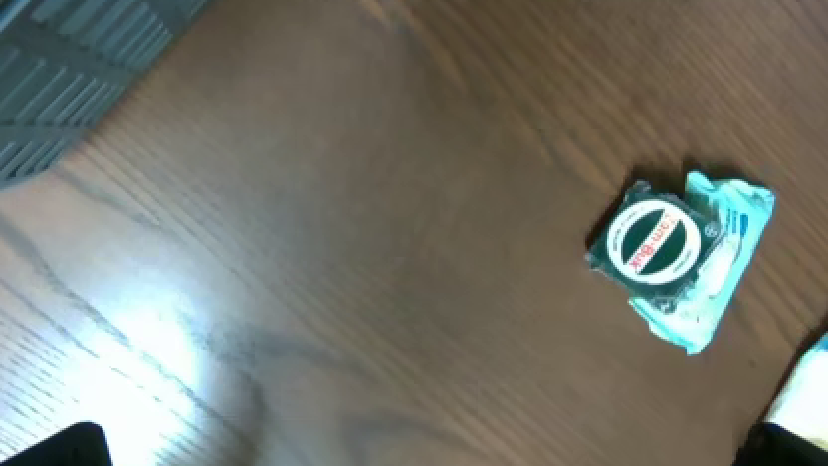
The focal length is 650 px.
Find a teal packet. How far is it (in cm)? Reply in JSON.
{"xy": [673, 245], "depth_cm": 41.0}
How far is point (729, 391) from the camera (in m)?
0.47
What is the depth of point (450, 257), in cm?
42.2
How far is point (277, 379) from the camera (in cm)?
40.7
